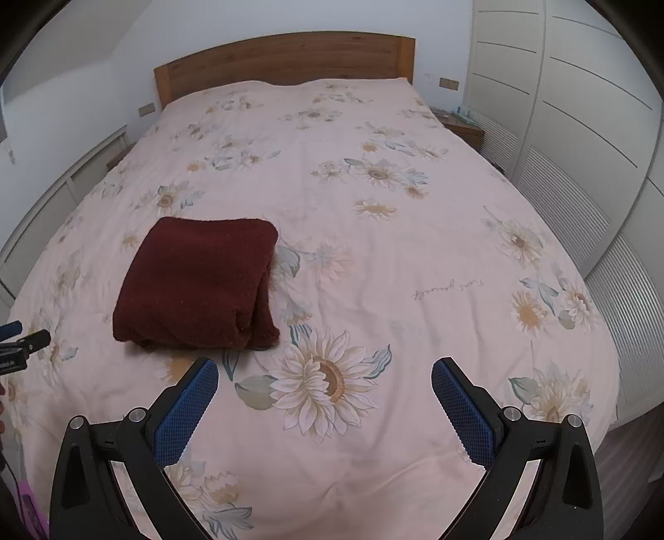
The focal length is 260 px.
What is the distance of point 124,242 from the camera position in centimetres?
46.2

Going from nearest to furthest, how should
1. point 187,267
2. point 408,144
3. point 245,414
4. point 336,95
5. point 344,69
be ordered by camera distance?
1. point 245,414
2. point 187,267
3. point 408,144
4. point 336,95
5. point 344,69

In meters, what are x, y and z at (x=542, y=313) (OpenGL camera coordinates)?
(0.381, -0.051, -0.333)

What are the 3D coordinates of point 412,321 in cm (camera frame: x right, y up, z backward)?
(11.7, -5.1, -33.9)

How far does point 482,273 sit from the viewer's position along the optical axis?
0.387 meters

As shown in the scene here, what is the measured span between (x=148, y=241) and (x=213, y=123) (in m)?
0.929

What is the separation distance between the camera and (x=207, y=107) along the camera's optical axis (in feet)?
3.338

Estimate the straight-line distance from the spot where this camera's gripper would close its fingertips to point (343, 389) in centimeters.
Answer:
18.3

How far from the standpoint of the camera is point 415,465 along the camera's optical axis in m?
0.224

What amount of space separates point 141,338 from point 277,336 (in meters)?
0.198

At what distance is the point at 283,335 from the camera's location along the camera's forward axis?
33.8 cm

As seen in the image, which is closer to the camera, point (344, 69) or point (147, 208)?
point (147, 208)

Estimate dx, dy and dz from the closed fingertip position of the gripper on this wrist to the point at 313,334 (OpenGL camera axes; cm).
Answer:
(-1.9, -3.0, -20.7)

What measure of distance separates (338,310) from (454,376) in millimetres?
272

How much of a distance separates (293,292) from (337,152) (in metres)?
0.504

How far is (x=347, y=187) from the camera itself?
21.48 inches

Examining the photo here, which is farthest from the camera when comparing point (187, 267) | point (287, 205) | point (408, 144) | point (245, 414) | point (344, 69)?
point (344, 69)

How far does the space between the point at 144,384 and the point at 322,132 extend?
2.945 feet

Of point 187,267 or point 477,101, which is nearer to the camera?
point 187,267

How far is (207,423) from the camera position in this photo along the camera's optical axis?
25.8 cm

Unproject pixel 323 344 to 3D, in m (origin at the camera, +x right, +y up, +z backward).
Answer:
(-0.005, -0.077, -0.327)

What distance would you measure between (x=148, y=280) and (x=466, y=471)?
483mm

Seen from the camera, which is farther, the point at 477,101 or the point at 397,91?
the point at 477,101

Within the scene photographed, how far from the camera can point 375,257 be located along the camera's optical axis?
41.1 cm

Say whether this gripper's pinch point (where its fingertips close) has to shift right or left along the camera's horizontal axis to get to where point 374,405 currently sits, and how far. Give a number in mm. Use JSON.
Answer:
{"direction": "right", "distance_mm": 54}

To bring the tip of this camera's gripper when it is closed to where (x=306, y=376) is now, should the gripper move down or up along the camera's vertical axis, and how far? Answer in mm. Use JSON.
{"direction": "down", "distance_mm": 76}

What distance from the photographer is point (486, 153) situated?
4.593ft
